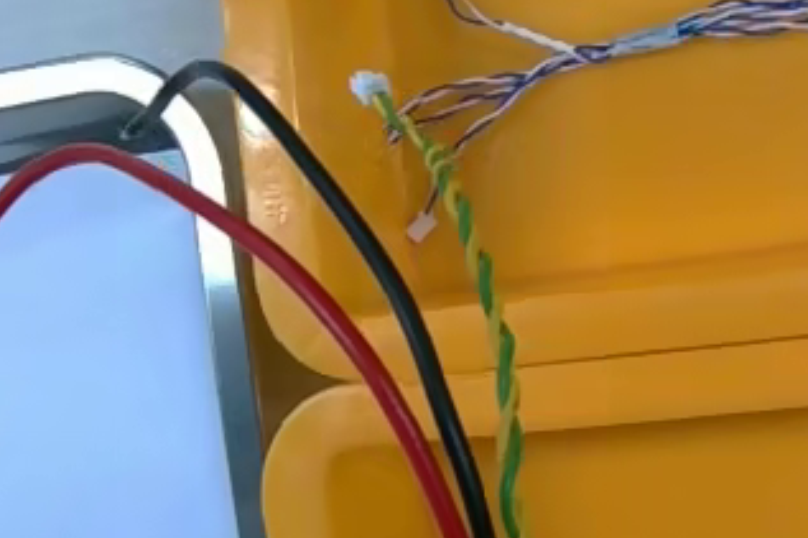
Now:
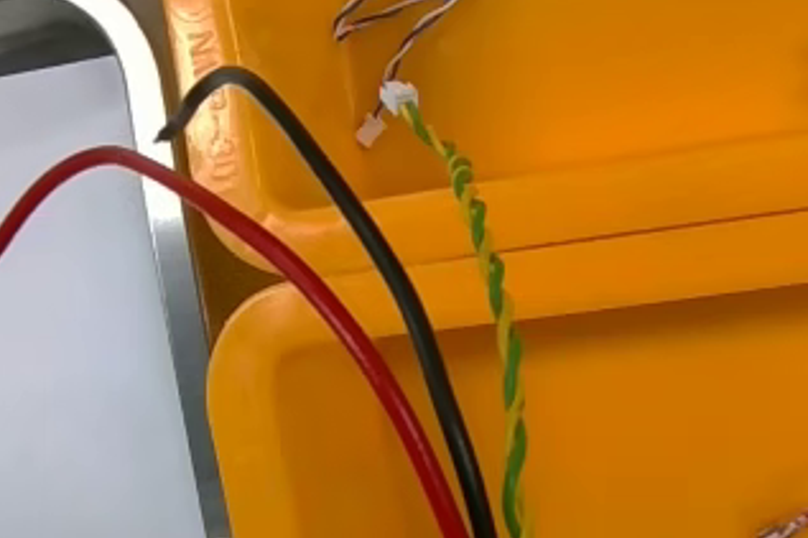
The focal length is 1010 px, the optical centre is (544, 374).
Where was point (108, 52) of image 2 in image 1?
[172, 146]
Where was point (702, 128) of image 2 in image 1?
[743, 235]
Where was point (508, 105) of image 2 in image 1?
[555, 207]
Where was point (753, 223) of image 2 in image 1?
[795, 345]
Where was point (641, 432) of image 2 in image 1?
[676, 525]
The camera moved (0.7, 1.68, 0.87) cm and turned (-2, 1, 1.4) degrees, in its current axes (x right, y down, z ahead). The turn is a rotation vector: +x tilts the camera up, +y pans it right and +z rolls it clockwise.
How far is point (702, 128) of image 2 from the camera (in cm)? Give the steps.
In image 1: (743, 235)
Lens distortion: small
Without the rotation = (743, 235) rotated by (2, -1, -1.4) degrees = (722, 195)
Disparity in y = 195 - 128 = 67 px
Pixels from centre = 195 - 374 = -179 px
Depth = (focal length · move down - pixels from centre · move ahead) / disparity = (1010 · 1.68 - (-179) · 0.87) / 67 = (1696.8 - (-155.73)) / 67 = 1852.53 / 67 = 27.6 cm
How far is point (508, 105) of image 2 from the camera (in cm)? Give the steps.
In image 1: (555, 207)
Lens distortion: small
Without the rotation = (555, 207) rotated by (2, -1, -1.4) degrees = (533, 171)
Disparity in y = 171 - 105 = 66 px
Pixels from centre = 171 - 374 = -203 px
Depth = (focal length · move down - pixels from centre · move ahead) / disparity = (1010 · 1.68 - (-203) · 0.87) / 66 = (1696.8 - (-176.61)) / 66 = 1873.41 / 66 = 28.4 cm
